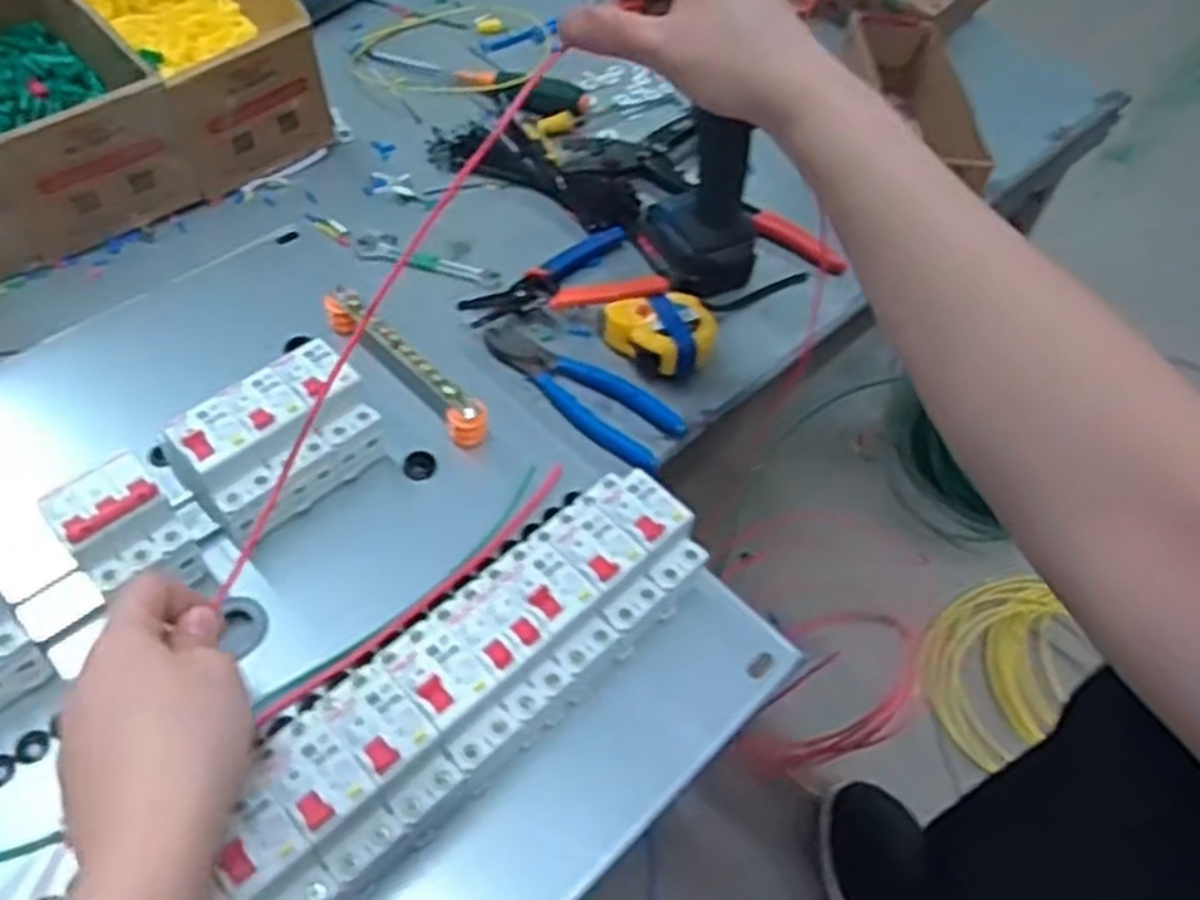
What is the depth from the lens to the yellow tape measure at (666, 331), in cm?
71.9
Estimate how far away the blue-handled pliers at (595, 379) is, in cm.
68.8
